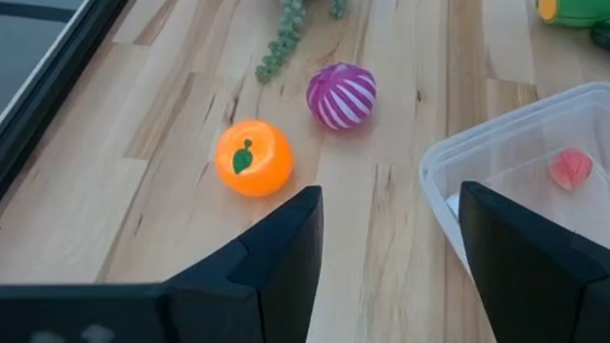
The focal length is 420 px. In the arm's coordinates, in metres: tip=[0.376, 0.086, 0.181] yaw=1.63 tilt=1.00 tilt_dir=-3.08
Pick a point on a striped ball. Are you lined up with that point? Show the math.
Striped ball: pixel (342, 84)
Where the gripper would land if it went straight down: (367, 342)
Offset right in the picture: about -0.016 m
Offset up in the picture: about 0.163 m
Picture right, in the arm's axes = (cos(yaw), sin(yaw)) = (cos(1.63), sin(1.63)) = (-0.059, 0.998)
Picture up, in the arm's axes = (-sin(yaw), cos(yaw)) = (-0.998, -0.059)
Move = offset right * picture right + offset up * picture up = -0.016 * (-0.059, 0.998) + 0.163 * (-0.998, -0.059) = (-0.162, -0.026) m
Target = tip + move = (0.376, 0.086) + (-0.162, -0.026) = (0.214, 0.060) m
Length of the move = sqrt((-0.162)^2 + (-0.026)^2) = 0.164 m
Lined up (within 0.02 m)? 0.164 >= 0.02, so no
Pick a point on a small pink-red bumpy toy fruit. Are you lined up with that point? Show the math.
Small pink-red bumpy toy fruit: pixel (571, 165)
Where the gripper would land if it went straight down: (367, 342)
Offset right in the picture: about 0.152 m
Offset up in the picture: about 0.112 m
Picture right, in the arm's axes = (cos(yaw), sin(yaw)) = (cos(1.63), sin(1.63)) = (-0.059, 0.998)
Picture up, in the arm's axes = (-sin(yaw), cos(yaw)) = (-0.998, -0.059)
Move = offset right * picture right + offset up * picture up = 0.152 * (-0.059, 0.998) + 0.112 * (-0.998, -0.059) = (-0.121, 0.145) m
Target = tip + move = (0.376, 0.086) + (-0.121, 0.145) = (0.255, 0.231) m
Length of the move = sqrt((-0.121)^2 + 0.145^2) = 0.189 m
Lined up (within 0.02 m)? 0.189 >= 0.02, so no
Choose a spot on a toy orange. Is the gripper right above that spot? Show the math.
Toy orange: pixel (253, 152)
Where the gripper would land if it went straight down: (367, 342)
Offset right in the picture: about -0.075 m
Offset up in the picture: about 0.105 m
Picture right, in the arm's axes = (cos(yaw), sin(yaw)) = (cos(1.63), sin(1.63)) = (-0.059, 0.998)
Picture up, in the arm's axes = (-sin(yaw), cos(yaw)) = (-0.998, -0.059)
Move = offset right * picture right + offset up * picture up = -0.075 * (-0.059, 0.998) + 0.105 * (-0.998, -0.059) = (-0.100, -0.081) m
Target = tip + move = (0.376, 0.086) + (-0.100, -0.081) = (0.276, 0.005) m
Length of the move = sqrt((-0.100)^2 + (-0.081)^2) = 0.129 m
Lined up (within 0.02 m)? 0.129 >= 0.02, so no
